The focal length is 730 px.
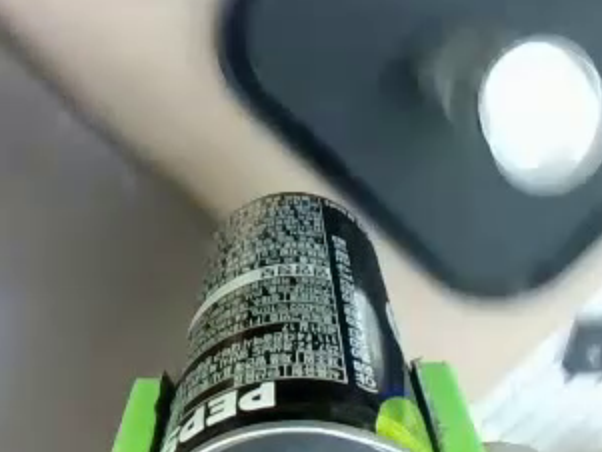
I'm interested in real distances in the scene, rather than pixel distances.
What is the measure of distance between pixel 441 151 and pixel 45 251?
0.223 metres

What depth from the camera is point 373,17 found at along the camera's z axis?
0.354 meters

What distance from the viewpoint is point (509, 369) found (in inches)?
17.76

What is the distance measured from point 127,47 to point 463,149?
186 millimetres

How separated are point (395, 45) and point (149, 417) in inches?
10.55

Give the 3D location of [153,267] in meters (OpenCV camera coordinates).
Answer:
(-0.081, 0.023, 0.393)

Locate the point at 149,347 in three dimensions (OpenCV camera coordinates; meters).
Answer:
(-0.088, 0.071, 0.413)

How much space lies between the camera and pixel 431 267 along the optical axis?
40.7cm

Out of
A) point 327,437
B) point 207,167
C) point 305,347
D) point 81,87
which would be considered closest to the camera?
point 327,437

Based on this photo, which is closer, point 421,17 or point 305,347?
point 305,347

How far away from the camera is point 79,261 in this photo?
387 millimetres

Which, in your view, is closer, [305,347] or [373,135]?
[305,347]

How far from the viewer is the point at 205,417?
119 millimetres

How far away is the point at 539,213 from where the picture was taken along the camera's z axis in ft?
1.346

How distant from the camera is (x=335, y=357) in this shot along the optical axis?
128mm

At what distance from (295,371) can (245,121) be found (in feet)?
0.846

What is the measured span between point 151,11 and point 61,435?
269 millimetres

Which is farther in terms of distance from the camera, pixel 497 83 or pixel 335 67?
pixel 335 67

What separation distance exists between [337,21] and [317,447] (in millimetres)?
278

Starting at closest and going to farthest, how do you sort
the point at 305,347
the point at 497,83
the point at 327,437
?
1. the point at 327,437
2. the point at 305,347
3. the point at 497,83

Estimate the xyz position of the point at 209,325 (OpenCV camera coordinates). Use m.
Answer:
(-0.019, 0.021, 0.151)

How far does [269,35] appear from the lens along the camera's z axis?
0.351 m

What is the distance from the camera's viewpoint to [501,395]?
64.8 cm
